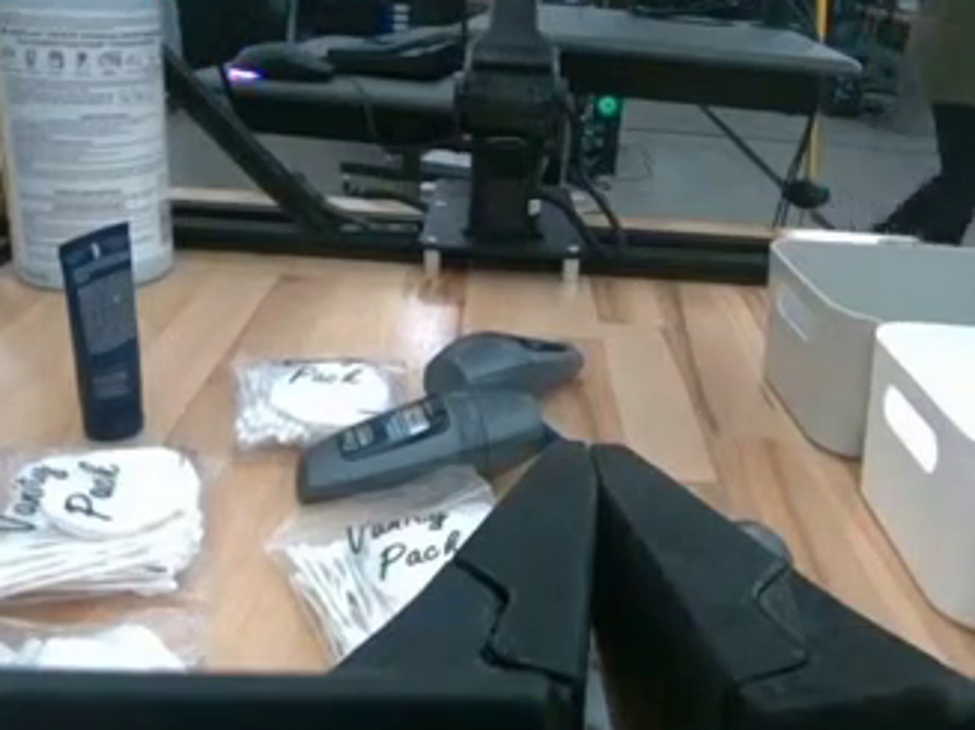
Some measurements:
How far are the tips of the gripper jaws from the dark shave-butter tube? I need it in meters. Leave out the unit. 0.39
